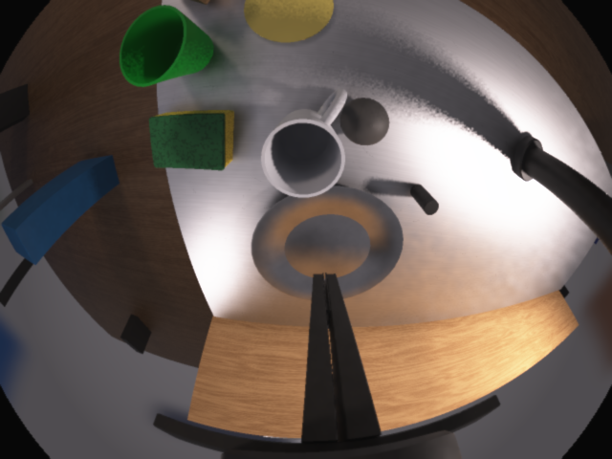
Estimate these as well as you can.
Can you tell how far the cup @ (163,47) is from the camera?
146 millimetres
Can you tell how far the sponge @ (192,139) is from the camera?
213 millimetres
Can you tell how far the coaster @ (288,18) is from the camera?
158 millimetres
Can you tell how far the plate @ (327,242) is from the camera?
352 millimetres
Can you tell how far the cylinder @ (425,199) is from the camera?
258 millimetres
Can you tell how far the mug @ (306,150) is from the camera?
261 millimetres
